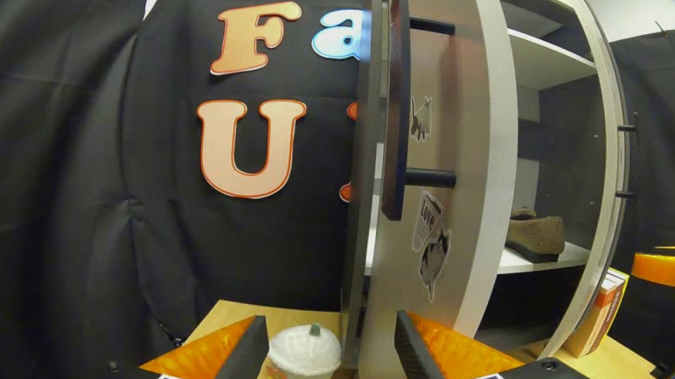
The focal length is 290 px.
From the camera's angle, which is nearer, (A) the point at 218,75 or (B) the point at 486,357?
(B) the point at 486,357

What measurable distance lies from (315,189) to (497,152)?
1.998 ft

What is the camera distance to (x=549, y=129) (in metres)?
0.56

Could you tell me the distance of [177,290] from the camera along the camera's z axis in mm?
644

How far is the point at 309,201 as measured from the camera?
70.2 cm

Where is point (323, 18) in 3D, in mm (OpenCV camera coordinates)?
(-36, -557, 663)

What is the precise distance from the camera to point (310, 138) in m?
0.69

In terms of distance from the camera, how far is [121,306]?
1.657 feet

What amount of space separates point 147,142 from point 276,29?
50.3 cm

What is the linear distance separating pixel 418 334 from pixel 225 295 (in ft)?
2.49

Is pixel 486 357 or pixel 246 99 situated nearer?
pixel 486 357

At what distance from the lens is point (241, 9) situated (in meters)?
0.64

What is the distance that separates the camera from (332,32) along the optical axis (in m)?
0.67

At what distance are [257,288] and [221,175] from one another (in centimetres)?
36.9

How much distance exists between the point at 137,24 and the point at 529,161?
4.137ft

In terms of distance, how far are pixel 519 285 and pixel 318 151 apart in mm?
603

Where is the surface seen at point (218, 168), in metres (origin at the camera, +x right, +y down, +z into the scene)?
(-0.310, -0.061, 0.678)

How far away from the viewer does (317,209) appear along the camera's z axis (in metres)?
0.71

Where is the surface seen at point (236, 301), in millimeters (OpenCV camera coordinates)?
(-296, 376, 724)

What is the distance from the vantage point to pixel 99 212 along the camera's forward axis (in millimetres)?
506
